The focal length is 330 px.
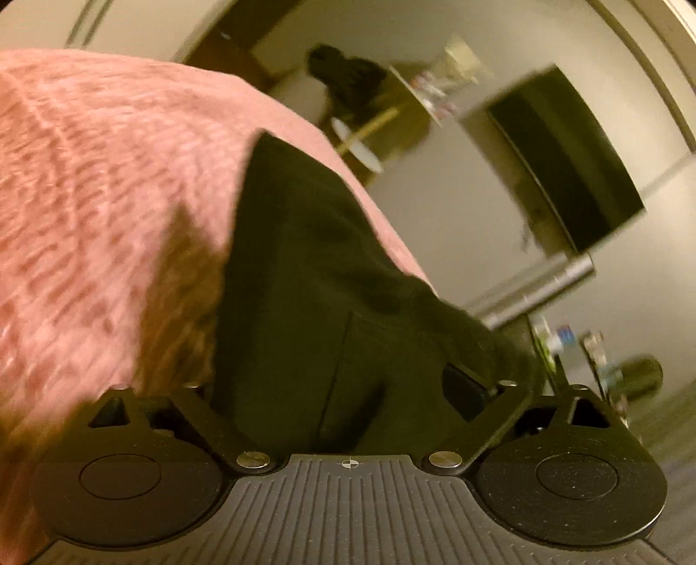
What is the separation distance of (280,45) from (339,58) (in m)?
0.722

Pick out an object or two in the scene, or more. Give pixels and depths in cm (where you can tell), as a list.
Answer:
- black pants (305, 278)
- dark screen (566, 157): 138.7 cm
- pink ribbed bedspread (96, 209): 16.3 cm

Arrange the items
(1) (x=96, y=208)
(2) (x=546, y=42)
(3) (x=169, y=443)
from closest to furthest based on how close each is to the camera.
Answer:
1. (3) (x=169, y=443)
2. (1) (x=96, y=208)
3. (2) (x=546, y=42)

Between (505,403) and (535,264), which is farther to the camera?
(535,264)

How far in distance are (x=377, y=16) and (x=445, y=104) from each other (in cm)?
89.1

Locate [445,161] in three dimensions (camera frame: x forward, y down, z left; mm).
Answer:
(1739, -741, -560)

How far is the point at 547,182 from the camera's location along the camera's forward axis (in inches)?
58.29

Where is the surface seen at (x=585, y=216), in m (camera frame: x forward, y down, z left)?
(1.444, -0.403, -1.326)

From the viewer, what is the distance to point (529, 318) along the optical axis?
1.628 meters

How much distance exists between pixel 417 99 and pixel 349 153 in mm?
468

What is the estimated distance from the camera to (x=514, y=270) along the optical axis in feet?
5.859

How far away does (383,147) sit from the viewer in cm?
176.7

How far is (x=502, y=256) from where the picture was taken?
1.796 m

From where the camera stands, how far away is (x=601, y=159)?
1.298m

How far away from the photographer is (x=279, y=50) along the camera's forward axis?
180.1 centimetres

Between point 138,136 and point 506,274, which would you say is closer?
point 138,136

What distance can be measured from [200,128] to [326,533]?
361 mm

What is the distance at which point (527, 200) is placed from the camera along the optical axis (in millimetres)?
1640
